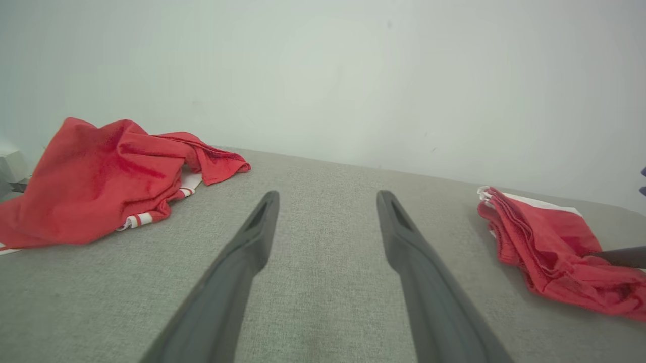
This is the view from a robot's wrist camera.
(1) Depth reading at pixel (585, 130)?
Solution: Roughly 57.5 cm.
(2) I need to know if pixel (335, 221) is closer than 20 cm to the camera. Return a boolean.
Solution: False
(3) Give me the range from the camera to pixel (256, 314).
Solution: Roughly 18.7 cm.
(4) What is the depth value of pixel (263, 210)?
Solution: Roughly 9.3 cm.
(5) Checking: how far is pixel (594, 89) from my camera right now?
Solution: Roughly 53.0 cm.
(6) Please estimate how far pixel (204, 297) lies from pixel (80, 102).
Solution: Roughly 82.0 cm.
